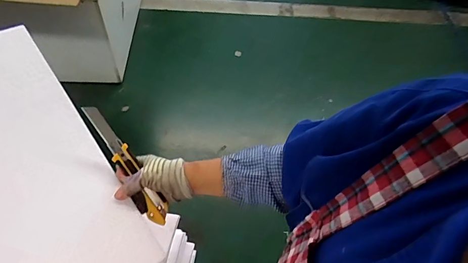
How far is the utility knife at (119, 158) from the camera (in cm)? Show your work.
Edges: (83, 106), (165, 224)
True size across the view ≈ 22.1 cm
Size in the image = √((165 − 83)² + (224 − 106)²) = 144 px
Focal length ≈ 350 px
Distance from the camera = focal length × true size ÷ size in the image = 350 × 22.1 ÷ 144 = 53.7 cm
